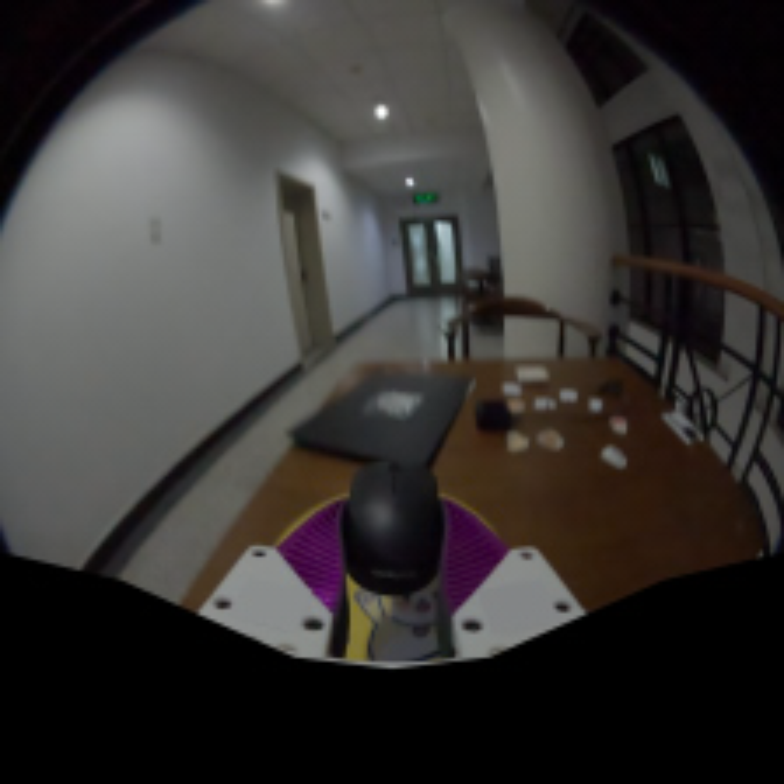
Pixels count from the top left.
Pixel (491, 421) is 2 centimetres above the tabletop.
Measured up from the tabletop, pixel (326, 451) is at 0 centimetres.
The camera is 24 centimetres above the tabletop.
